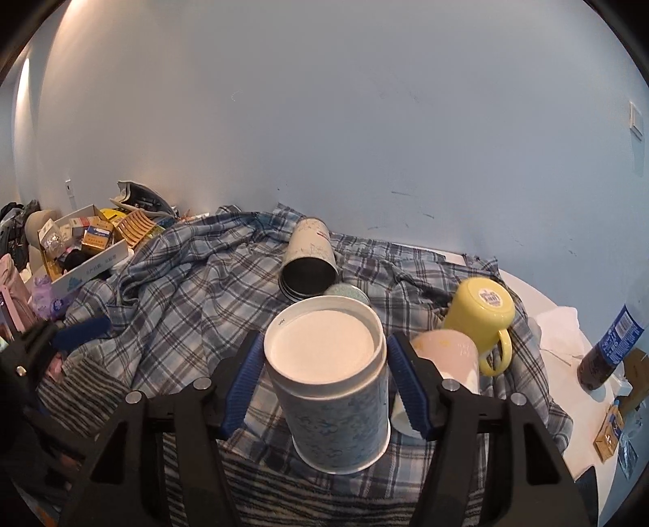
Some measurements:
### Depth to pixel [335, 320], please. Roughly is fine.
approx. 12 cm

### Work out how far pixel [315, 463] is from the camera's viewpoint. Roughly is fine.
approx. 14 cm

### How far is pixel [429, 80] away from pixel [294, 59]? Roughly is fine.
approx. 26 cm

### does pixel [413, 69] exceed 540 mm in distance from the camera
no

